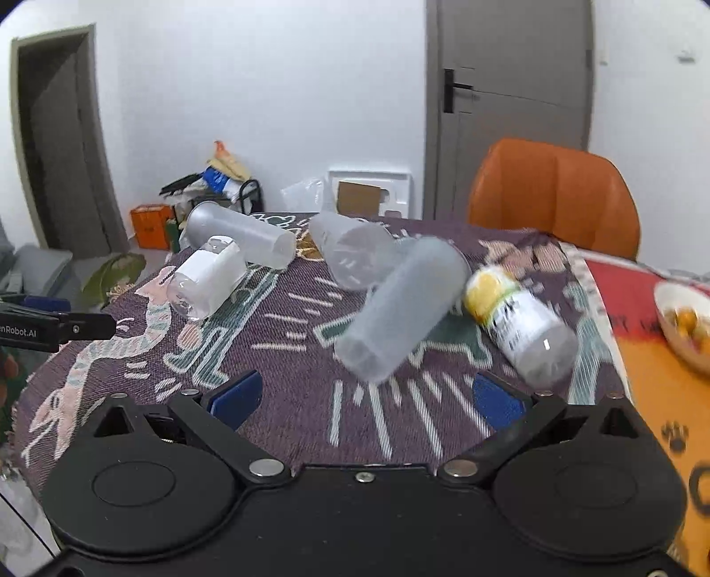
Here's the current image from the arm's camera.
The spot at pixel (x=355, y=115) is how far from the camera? 1588 millimeters
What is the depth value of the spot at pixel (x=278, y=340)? 341 millimeters
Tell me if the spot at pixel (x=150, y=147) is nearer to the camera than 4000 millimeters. yes
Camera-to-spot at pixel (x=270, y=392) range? 283 millimeters
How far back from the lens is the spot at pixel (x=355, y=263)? 390 millimeters
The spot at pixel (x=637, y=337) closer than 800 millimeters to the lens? yes
